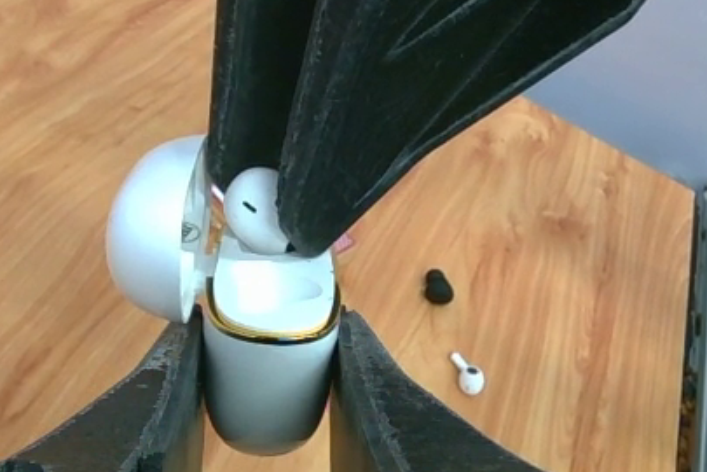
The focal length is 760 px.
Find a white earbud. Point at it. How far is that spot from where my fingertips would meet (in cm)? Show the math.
Where the fingertips would meet: pixel (271, 324), depth ≈ 14.9 cm
White earbud: pixel (252, 219), depth ≈ 12.4 cm
Ahead = object depth − fingertip depth = 12.4 − 14.9 = -2.5 cm
Right of the fingertips ≈ -0.3 cm
Down from the fingertips ≈ -2.0 cm
Total distance = √(ahead² + right² + down²) = √((-2.5)² + (-0.3)² + (-2.0)²) = 3.2 cm
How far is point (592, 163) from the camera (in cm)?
70.3
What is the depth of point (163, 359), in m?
0.116
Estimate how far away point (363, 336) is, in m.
0.132
